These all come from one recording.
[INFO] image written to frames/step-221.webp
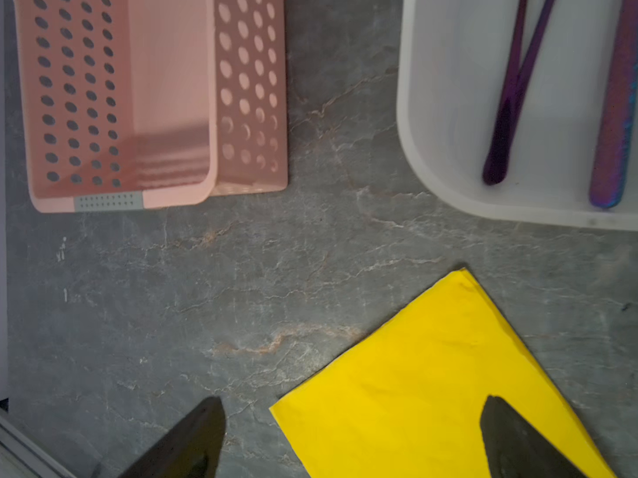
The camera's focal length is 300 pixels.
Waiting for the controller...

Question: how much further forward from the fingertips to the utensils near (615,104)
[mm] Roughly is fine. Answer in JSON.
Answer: {"result_mm": 100}

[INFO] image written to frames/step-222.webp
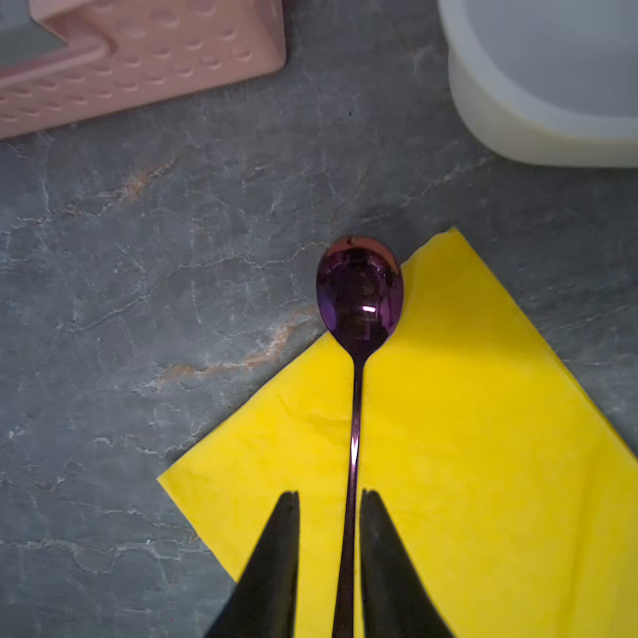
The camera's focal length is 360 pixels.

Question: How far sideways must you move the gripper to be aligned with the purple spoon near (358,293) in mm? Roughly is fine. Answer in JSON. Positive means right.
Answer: {"right_mm": 15}

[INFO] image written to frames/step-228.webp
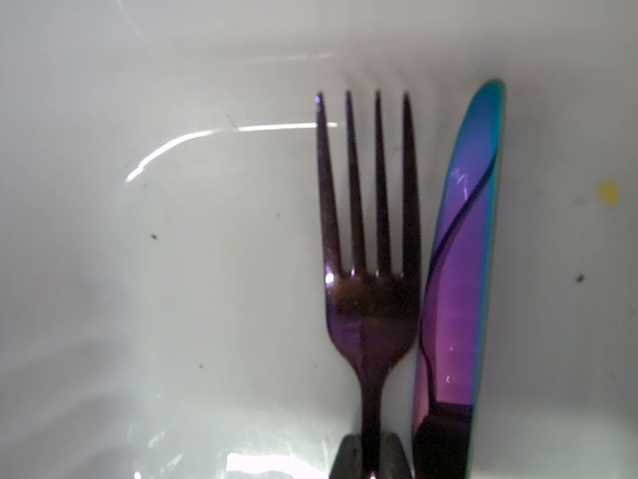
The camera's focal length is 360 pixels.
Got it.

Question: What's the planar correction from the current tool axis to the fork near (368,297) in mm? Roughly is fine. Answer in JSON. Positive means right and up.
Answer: {"right_mm": 1, "up_mm": 40}

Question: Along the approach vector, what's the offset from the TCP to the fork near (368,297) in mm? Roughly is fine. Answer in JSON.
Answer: {"result_mm": 9}

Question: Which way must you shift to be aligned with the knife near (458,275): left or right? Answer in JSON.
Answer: {"result": "right"}

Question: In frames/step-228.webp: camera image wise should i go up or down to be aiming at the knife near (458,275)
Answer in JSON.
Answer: {"result": "up"}

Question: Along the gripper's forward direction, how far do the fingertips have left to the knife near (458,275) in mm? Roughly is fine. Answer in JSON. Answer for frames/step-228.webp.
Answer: {"result_mm": 5}

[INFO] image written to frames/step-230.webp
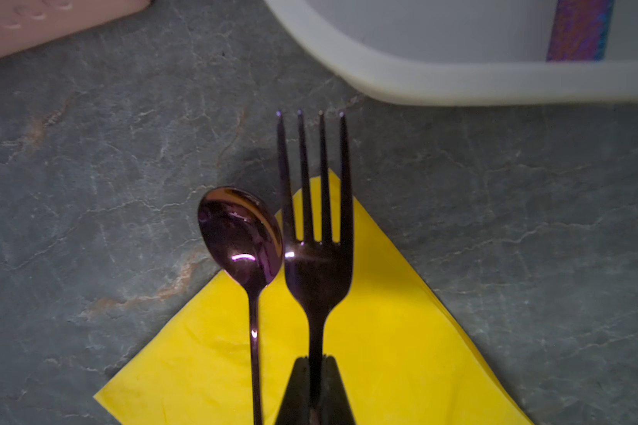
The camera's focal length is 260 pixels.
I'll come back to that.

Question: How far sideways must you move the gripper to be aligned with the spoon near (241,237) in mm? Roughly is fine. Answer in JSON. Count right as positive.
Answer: {"right_mm": -29}

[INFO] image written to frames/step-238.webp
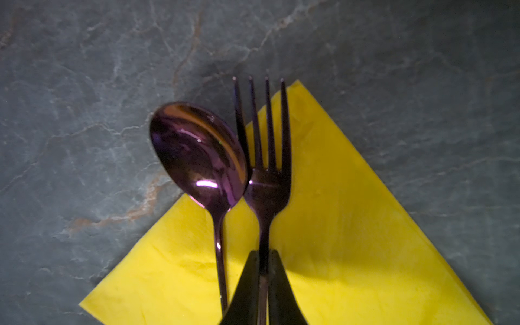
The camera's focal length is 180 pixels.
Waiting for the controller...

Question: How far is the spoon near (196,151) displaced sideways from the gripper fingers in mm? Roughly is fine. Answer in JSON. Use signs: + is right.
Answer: {"right_mm": -23}

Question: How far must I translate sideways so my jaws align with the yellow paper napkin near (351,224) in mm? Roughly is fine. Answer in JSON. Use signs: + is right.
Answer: {"right_mm": 42}

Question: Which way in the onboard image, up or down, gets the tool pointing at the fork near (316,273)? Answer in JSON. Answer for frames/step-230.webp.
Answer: {"result": "up"}

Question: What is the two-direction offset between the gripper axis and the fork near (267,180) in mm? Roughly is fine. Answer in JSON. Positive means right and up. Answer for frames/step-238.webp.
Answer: {"right_mm": 3, "up_mm": 42}

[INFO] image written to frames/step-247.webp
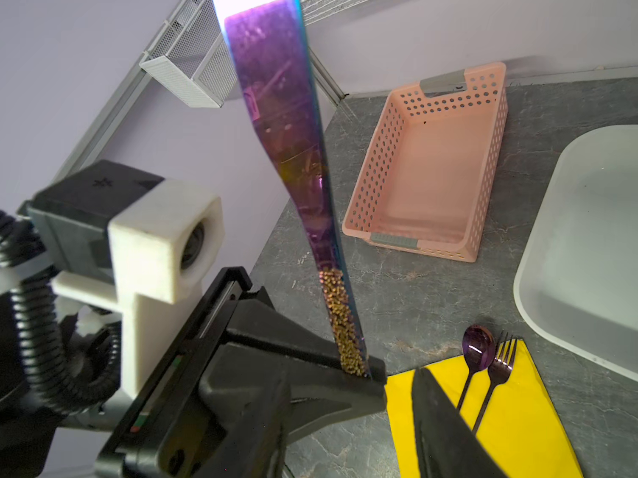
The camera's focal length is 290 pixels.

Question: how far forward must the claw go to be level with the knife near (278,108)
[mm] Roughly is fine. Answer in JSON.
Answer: {"result_mm": 14}

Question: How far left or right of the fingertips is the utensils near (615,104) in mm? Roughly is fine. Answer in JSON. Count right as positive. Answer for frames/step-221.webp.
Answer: {"right_mm": 135}

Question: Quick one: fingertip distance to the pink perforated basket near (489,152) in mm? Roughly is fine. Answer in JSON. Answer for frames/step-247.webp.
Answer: {"result_mm": 389}

